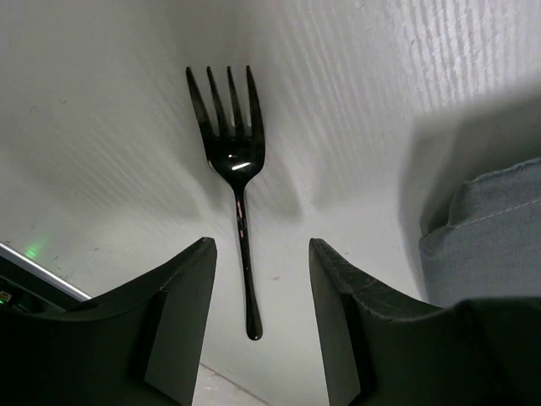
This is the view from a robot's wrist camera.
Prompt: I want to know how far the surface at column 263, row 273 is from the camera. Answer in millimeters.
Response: 194

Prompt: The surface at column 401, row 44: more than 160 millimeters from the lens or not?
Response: no

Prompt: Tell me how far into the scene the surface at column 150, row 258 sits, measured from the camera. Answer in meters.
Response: 0.186

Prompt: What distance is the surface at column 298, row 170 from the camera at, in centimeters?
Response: 14.1

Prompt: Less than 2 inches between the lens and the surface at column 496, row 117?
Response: no

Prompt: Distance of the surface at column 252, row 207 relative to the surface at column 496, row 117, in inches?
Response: 4.1

